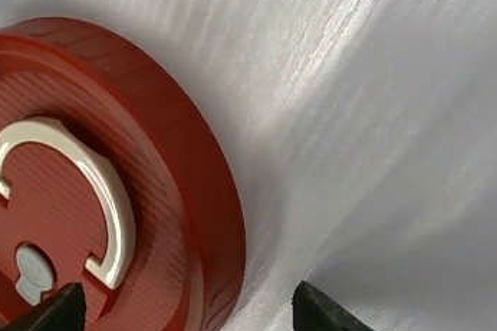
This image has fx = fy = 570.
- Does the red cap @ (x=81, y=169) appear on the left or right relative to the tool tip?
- left
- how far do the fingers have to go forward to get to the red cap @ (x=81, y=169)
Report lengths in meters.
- 0.026 m
